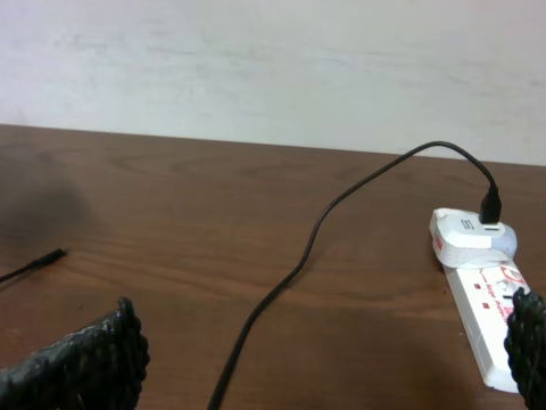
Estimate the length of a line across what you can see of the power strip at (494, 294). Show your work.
Actual span ~ 6.1 cm
Edges: (457, 308), (524, 283)
Span in the image = sqrt((524 - 457)**2 + (308 - 283)**2) = 72 px
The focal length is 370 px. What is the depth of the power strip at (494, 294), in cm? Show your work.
Depth = focal length * actual span / span in the image = 370 * 6.1 / 72 = 31.3 cm
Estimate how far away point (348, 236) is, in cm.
41.1
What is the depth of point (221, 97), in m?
0.58
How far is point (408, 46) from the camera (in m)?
0.53
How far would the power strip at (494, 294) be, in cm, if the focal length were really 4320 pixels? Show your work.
Depth = focal length * actual span / span in the image = 4320 * 6.1 / 72 = 366.0 cm
